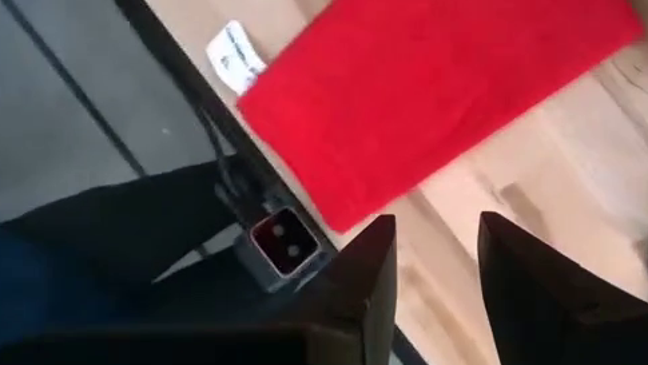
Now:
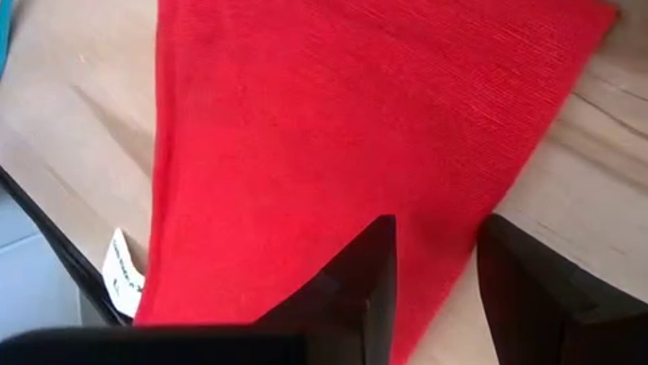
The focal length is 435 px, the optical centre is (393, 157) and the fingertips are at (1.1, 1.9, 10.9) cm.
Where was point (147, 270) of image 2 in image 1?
[269, 61]
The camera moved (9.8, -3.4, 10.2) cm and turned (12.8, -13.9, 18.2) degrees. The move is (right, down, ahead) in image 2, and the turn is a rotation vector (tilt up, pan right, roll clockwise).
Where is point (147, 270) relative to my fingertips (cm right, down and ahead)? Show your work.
Same point in image 1: (269, 61)
Lens distortion: small
Corrected for the turn = (269, 61) rotated by (-12.8, 13.9, -18.2) degrees = (370, 185)
Parallax in x = 370 - 147 = 223 px
Pixels from centre = 370 - 393 = -23 px
Depth = (focal length * move right - pixels from centre * move ahead) / parallax = (435 * 9.8 - (-23) * 10.2) / 223 = (4263 - (-234.6)) / 223 = 4497.6 / 223 = 20.2 cm
Right of the camera ~ -11.6 cm
Down from the camera ~ 5.3 cm
Offset = (right, down, depth) - fingertips = (-11.6, 5.3, 20.2) - (1.1, 1.9, 10.9) = (-12.7, 3.4, 9.3) cm
Would the fingertips close on that exact spot? no
